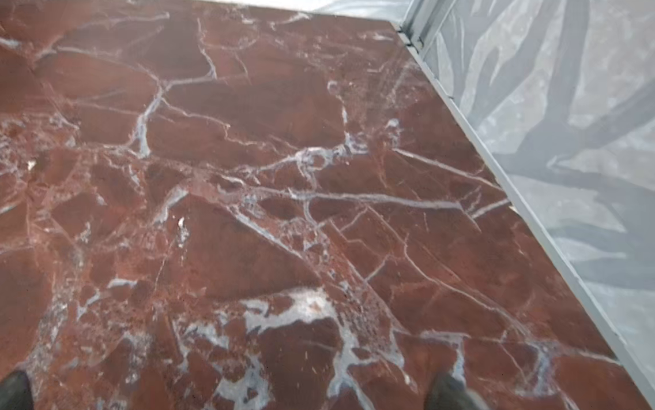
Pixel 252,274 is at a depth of 22.1 cm.
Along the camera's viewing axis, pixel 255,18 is 39.7 cm out.
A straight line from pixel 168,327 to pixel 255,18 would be 32.3 cm long.
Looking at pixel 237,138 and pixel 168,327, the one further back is pixel 237,138.
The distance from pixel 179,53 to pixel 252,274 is 21.1 cm.
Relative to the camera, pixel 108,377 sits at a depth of 16.3 cm.
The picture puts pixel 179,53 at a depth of 32.1 cm.
